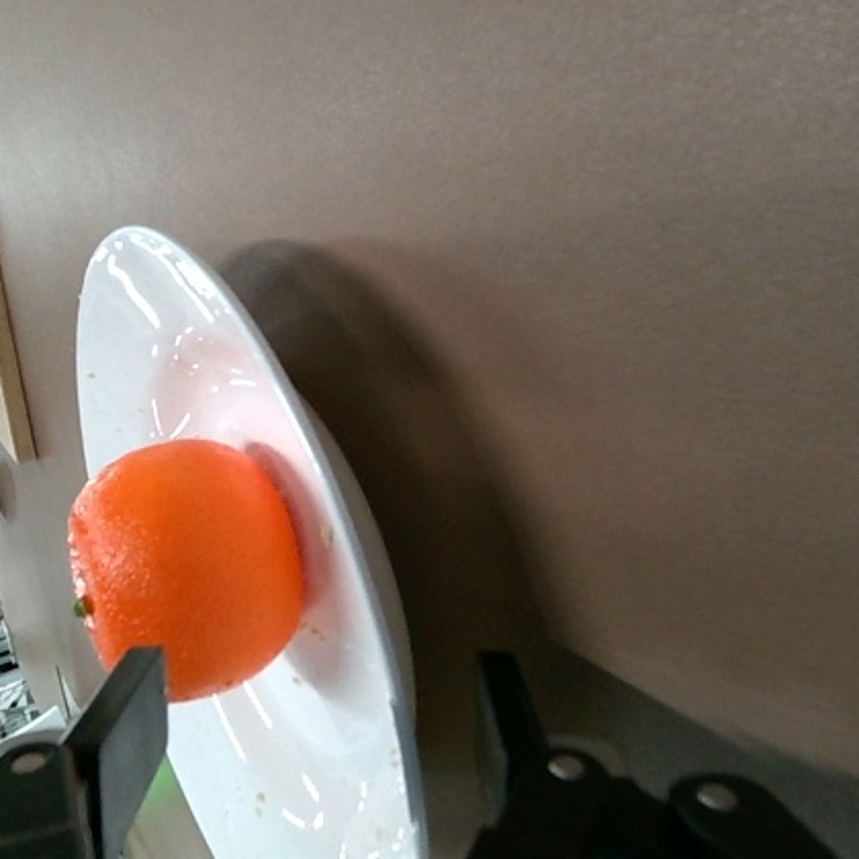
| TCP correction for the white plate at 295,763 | left by 1 inch, down by 3 inches |
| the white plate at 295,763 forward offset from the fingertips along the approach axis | 3 inches |
